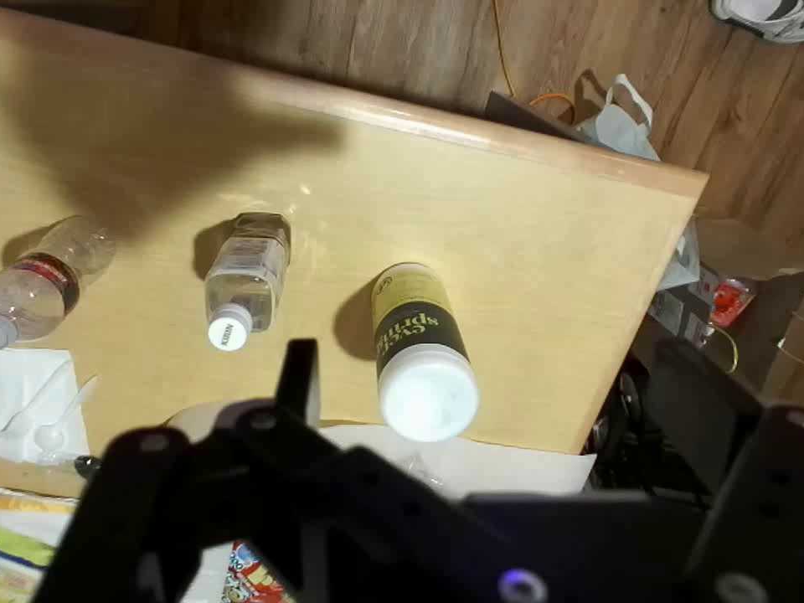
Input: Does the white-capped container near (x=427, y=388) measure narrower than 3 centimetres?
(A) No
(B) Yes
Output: (A) No
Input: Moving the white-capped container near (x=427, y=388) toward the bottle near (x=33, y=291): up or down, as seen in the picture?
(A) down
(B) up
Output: (B) up
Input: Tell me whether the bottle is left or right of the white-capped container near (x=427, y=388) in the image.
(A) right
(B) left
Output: (B) left
